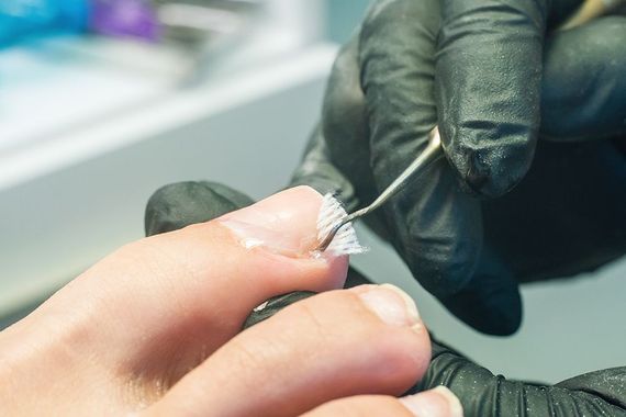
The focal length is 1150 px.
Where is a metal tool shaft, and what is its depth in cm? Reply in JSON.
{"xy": [393, 187], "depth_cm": 19.1}
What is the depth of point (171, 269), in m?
0.169
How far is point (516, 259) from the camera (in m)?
0.232
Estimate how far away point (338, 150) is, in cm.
22.6
